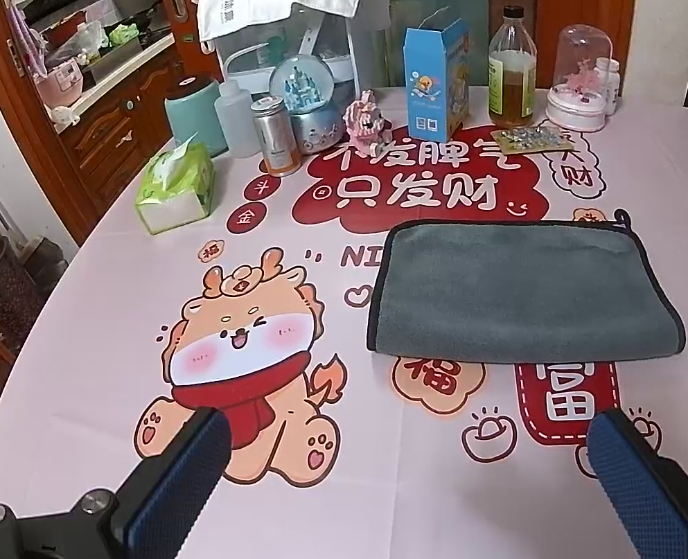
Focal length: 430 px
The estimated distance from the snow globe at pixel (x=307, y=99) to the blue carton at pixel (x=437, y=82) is 19.5 centimeters.
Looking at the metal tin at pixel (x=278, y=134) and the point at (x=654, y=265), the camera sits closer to the point at (x=654, y=265).
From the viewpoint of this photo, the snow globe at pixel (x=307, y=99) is 60.5 centimeters away.
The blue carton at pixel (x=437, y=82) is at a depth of 54.1 centimeters.
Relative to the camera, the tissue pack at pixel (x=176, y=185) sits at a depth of 56.1 centimeters.
